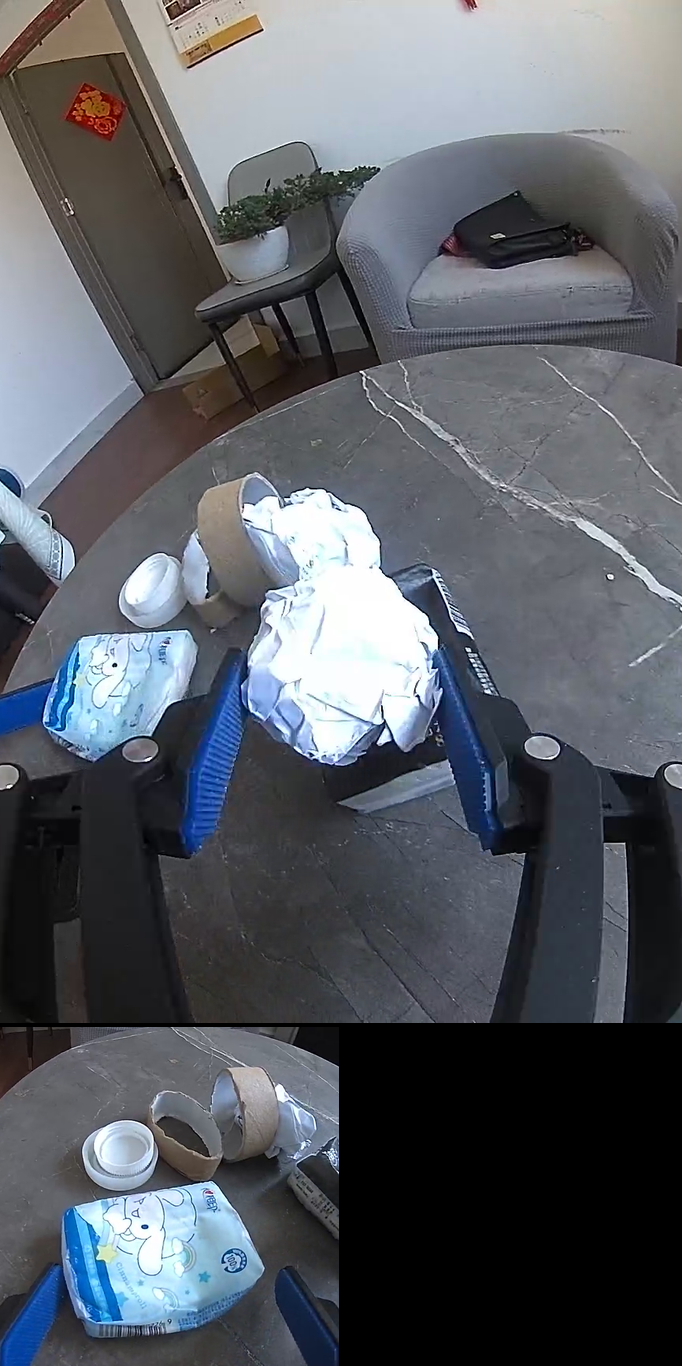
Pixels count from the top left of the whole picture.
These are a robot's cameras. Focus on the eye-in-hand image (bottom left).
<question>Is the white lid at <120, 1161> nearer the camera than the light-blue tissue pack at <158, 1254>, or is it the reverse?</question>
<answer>The light-blue tissue pack</answer>
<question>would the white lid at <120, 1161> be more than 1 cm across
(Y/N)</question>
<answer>Y</answer>
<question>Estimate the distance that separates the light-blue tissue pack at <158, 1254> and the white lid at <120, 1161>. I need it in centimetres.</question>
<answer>5.4 cm</answer>
